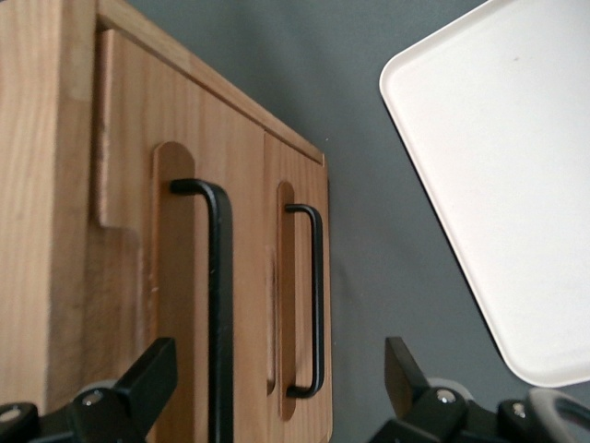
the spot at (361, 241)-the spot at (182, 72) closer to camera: spot at (182, 72)
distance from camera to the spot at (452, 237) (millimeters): 385
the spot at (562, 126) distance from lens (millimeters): 351
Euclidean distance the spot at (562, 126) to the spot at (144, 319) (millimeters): 408
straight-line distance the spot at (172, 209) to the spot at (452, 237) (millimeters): 307
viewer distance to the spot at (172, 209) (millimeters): 186
